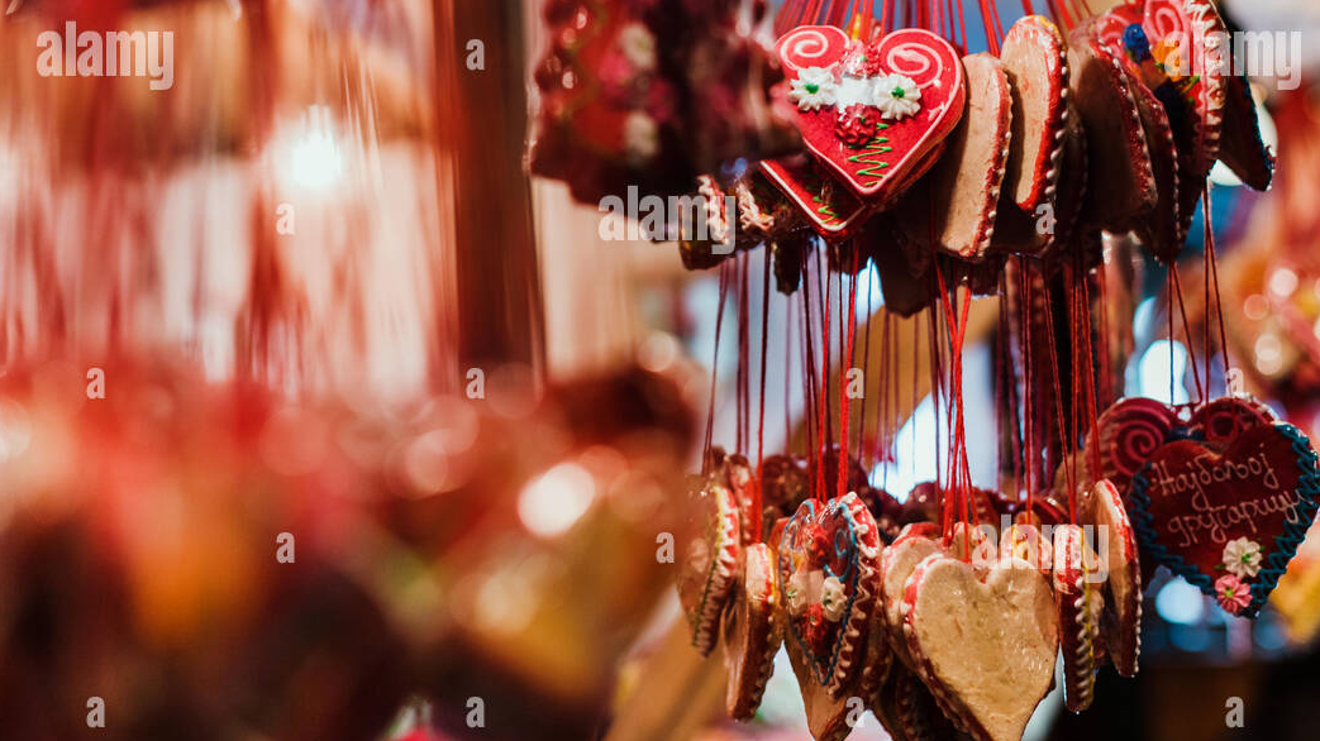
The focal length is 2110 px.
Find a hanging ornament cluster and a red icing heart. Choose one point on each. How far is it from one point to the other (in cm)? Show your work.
Hanging ornament cluster: pixel (946, 233), depth: about 98.4 cm
Red icing heart: pixel (1228, 510), depth: about 102.8 cm
Gap across the image: about 19.6 cm
Depth gap = 102.8 - 98.4 = 4.4 cm
Straight-line distance = sqrt(gap across the image^2 + depth gap^2) = sqrt(19.6^2 + 4.4^2) = 20.1 cm
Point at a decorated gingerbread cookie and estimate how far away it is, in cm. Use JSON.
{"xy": [983, 644], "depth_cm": 94.4}
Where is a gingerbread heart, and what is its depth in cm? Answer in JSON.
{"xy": [1178, 72], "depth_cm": 100.3}
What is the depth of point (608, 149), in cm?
78.2
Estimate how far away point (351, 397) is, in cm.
83.3
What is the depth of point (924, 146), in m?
0.966
